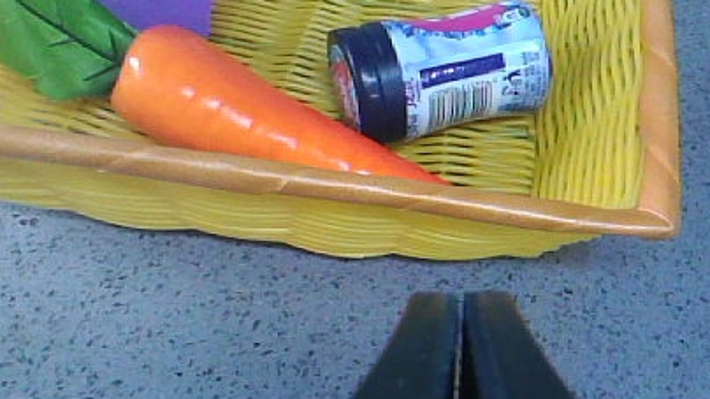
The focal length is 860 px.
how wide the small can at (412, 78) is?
That'd be about 4.1 cm.
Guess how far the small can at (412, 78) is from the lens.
Looks like 32.1 cm.
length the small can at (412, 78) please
Somewhere around 8.3 cm.
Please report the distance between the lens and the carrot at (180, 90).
30.8 cm or so.
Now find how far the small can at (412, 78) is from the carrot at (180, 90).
Approximately 8.3 cm.
